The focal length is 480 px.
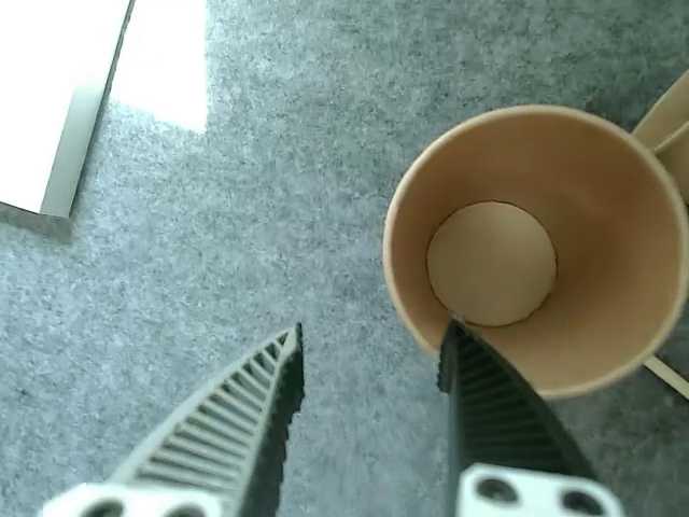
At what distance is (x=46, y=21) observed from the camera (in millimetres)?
262

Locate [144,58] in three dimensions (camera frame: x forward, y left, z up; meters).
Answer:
(0.264, 0.107, 0.108)

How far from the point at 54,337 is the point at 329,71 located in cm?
20.7

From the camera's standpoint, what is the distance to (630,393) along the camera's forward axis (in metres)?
0.214

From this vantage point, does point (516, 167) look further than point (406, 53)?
No

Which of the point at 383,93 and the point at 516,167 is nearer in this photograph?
the point at 516,167

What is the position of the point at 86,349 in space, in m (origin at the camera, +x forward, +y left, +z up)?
(0.265, 0.139, -0.049)

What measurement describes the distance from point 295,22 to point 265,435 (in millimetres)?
222

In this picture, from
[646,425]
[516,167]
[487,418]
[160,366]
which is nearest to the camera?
[487,418]

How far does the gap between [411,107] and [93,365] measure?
0.215 metres

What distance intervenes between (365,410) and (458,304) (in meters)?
0.069

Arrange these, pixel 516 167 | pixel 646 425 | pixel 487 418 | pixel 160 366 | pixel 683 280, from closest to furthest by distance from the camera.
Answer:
pixel 487 418 < pixel 683 280 < pixel 516 167 < pixel 646 425 < pixel 160 366

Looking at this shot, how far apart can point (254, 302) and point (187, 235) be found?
5.1 cm

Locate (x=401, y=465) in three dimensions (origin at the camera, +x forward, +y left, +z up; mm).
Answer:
(231, -28, -98)

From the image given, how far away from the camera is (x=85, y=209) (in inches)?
10.55

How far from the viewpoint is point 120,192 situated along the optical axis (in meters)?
0.265

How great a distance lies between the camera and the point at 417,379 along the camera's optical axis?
0.759ft

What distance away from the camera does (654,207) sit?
0.429ft

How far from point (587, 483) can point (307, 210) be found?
18.8 cm

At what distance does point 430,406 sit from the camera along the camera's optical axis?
0.230 m

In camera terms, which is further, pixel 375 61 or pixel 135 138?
pixel 135 138

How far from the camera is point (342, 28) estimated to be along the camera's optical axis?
0.804ft

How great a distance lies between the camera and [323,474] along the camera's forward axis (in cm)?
23.8
